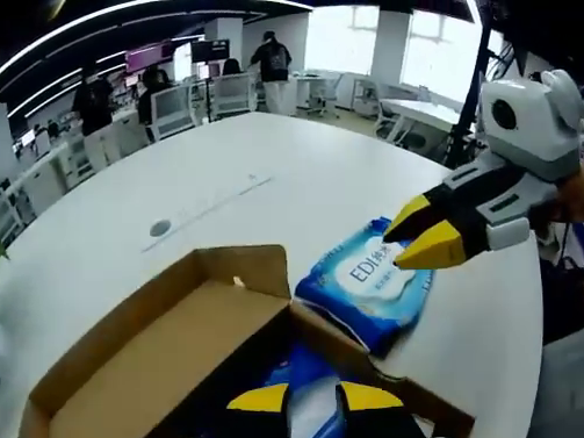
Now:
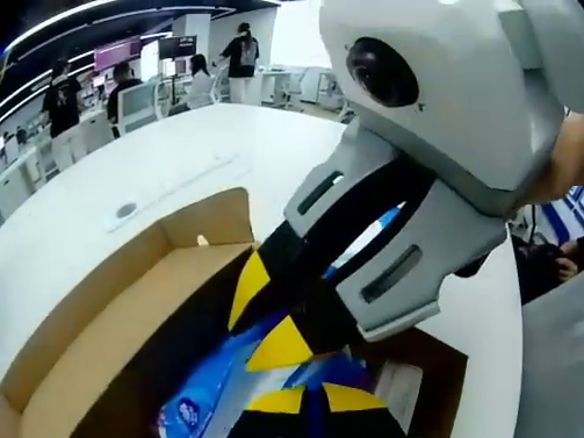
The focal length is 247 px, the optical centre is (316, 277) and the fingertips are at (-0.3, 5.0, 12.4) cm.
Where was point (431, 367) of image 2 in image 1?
[442, 421]
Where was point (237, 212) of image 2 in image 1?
[275, 267]
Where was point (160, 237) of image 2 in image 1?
[197, 267]
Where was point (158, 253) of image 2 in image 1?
[194, 282]
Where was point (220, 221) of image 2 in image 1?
[257, 271]
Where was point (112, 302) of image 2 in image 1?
[150, 324]
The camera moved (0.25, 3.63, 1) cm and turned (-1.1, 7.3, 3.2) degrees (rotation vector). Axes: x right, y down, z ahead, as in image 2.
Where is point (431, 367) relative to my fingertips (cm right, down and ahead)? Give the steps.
Match in image 1: (442, 421)
Lens distortion: too large to triangulate
Depth by eye: about 13.3 cm
Right of the camera: about 7.1 cm
Down from the camera: about 5.6 cm
Offset = (right, down, depth) - fingertips = (7.1, 5.6, 13.3) - (-0.3, 5.0, 12.4) = (7.4, 0.6, 0.9) cm
Would closing now pinch that exact spot? no
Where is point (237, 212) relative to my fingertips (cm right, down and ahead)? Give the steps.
Match in image 1: (275, 267)
Lens distortion: too large to triangulate
Depth by eye: about 15.9 cm
Right of the camera: about -5.4 cm
Down from the camera: about -4.5 cm
Offset = (right, down, depth) - fingertips = (-5.4, -4.5, 15.9) - (-0.3, 5.0, 12.4) = (-5.1, -9.5, 3.5) cm
Would closing now pinch that exact spot? no
